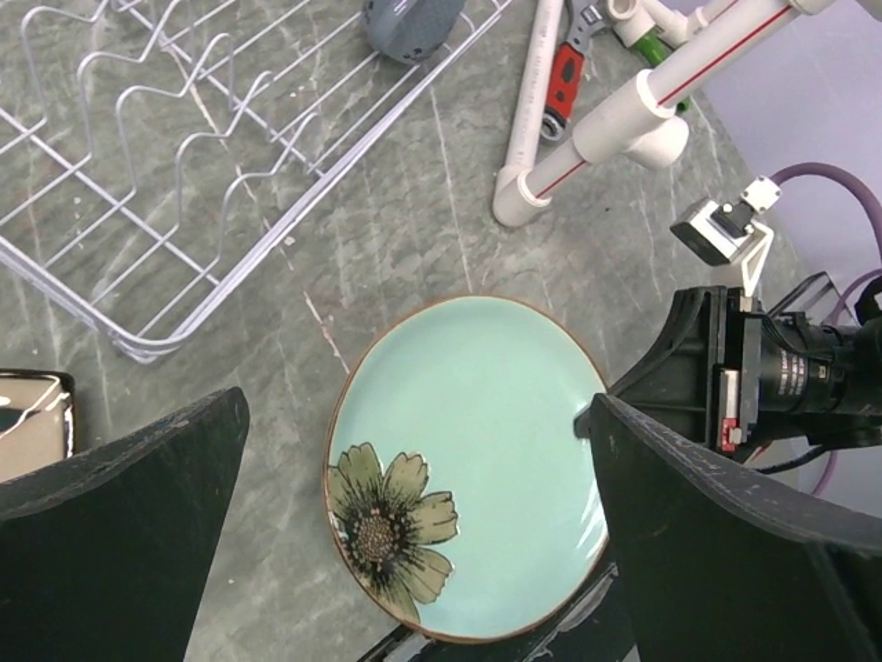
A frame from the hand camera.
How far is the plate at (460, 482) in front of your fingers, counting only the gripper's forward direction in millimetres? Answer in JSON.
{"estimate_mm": 77}
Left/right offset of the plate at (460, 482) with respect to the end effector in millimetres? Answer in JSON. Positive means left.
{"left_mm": -17}
